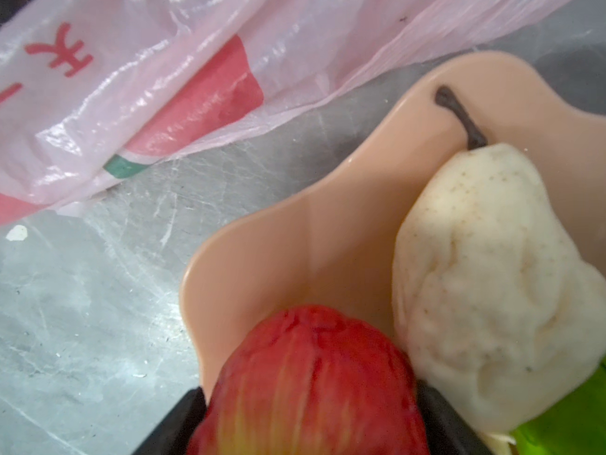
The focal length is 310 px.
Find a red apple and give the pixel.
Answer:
[308, 439]

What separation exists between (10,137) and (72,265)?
0.351 feet

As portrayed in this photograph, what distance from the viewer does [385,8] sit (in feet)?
0.307

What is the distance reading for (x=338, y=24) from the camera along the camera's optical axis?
8.9cm

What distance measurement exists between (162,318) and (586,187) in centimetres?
20.1

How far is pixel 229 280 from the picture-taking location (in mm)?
106

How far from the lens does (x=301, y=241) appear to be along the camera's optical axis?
0.115 metres

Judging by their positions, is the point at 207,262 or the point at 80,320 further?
the point at 80,320

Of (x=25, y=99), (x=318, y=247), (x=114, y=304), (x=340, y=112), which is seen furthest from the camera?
(x=114, y=304)

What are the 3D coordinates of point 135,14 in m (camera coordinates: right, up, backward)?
(-0.044, 0.052, -0.082)

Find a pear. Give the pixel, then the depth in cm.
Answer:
[497,284], 8.4 cm

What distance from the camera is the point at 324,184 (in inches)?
4.26

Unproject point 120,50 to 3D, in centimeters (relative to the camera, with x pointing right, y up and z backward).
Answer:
(-5.0, 4.5, -8.6)

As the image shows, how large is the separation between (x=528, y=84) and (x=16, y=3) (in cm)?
21.5

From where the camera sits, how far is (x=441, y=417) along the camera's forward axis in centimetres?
7.3

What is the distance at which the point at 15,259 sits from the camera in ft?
0.597

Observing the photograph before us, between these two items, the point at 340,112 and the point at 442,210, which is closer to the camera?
the point at 442,210

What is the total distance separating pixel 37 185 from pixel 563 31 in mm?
228

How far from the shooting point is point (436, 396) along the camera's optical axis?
0.079m
